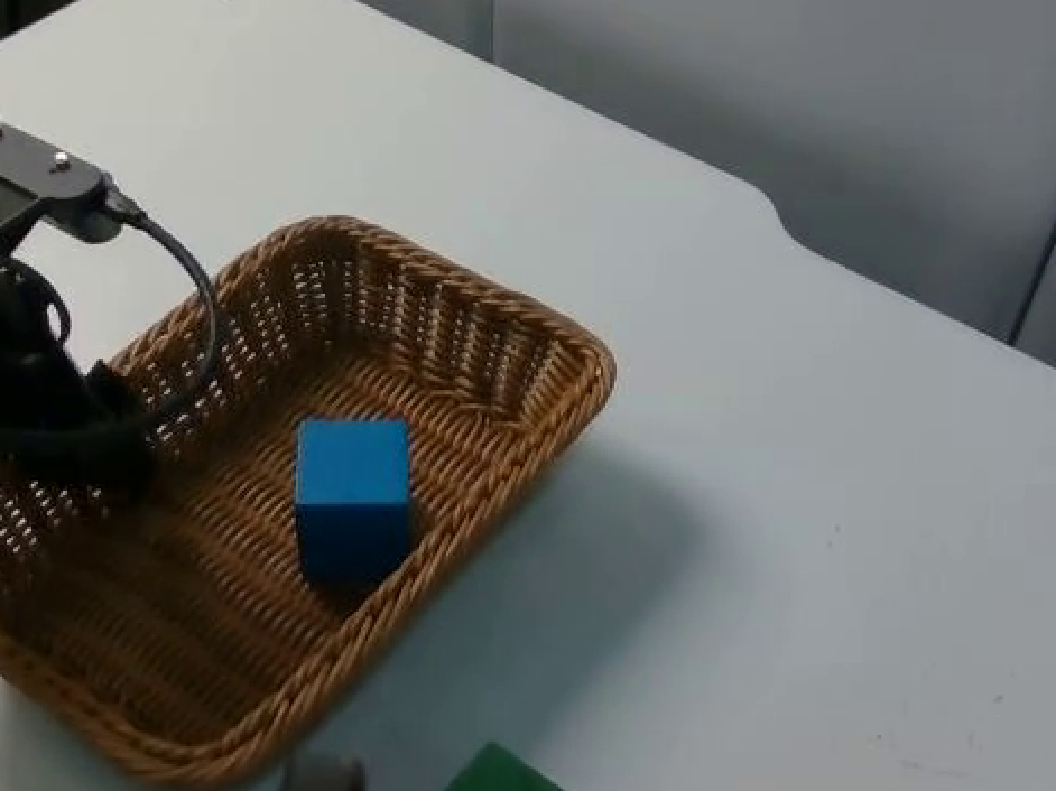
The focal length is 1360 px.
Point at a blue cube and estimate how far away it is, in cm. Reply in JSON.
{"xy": [350, 494], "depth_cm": 58.4}
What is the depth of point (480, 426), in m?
0.69
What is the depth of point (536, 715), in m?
0.58
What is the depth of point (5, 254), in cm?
53.7
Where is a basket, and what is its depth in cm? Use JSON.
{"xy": [160, 621], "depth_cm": 61.5}
